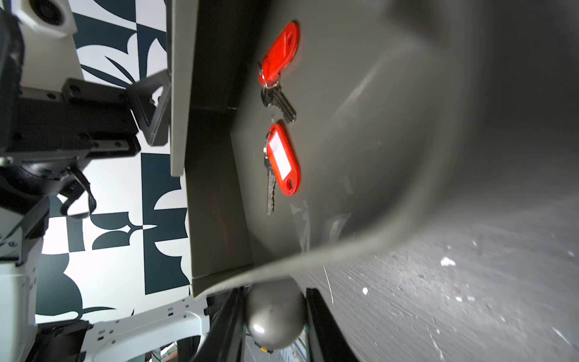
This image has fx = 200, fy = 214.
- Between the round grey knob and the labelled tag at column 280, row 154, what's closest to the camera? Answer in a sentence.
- The round grey knob is in front.
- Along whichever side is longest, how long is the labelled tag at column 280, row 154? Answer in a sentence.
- I make the labelled tag at column 280, row 154 about 4.0 cm.
